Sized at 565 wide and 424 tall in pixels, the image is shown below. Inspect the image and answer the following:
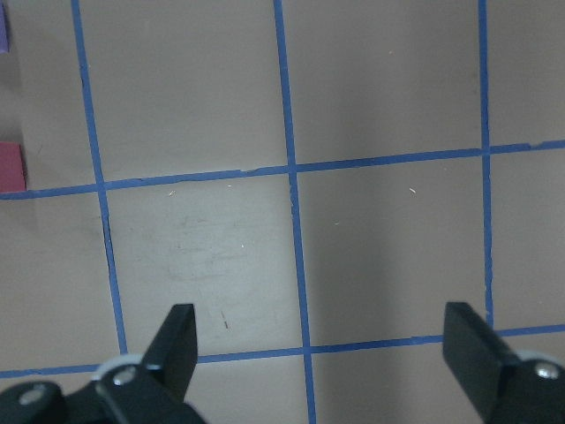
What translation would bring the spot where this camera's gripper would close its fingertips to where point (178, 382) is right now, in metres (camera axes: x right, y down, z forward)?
(-0.044, 0.012, -0.037)

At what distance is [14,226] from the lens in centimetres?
52.0

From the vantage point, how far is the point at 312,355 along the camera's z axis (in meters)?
0.545

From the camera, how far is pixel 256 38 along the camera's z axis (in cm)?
49.3

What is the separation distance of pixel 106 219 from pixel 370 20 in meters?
0.404

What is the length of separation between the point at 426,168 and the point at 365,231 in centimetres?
11.0

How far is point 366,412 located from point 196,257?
0.309 m

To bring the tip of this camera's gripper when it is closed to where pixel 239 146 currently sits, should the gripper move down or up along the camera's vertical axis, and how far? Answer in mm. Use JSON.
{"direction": "up", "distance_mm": 118}

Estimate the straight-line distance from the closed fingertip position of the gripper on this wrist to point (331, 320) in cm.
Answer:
39.6

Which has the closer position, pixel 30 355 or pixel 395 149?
pixel 395 149

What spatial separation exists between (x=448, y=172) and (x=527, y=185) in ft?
0.335

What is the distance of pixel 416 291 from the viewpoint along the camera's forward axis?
0.533m

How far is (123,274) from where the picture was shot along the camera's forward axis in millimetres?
530

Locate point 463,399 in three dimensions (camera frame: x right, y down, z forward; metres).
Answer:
(0.234, 0.254, 0.554)

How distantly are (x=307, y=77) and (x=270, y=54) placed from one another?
0.052 m

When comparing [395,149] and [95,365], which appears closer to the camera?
[395,149]

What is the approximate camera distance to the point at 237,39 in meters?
0.492

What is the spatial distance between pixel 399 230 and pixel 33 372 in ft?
1.691

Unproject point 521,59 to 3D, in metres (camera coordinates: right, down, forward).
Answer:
(0.279, -0.182, 0.496)

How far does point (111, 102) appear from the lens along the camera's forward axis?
502 mm

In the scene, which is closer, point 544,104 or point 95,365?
point 544,104

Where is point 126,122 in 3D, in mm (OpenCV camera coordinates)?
(-199, -108, 505)

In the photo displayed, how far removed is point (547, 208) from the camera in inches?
20.47

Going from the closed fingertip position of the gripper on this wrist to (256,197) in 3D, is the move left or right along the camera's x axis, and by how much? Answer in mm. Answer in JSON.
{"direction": "left", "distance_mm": 53}

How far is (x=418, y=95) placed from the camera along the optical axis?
0.502m
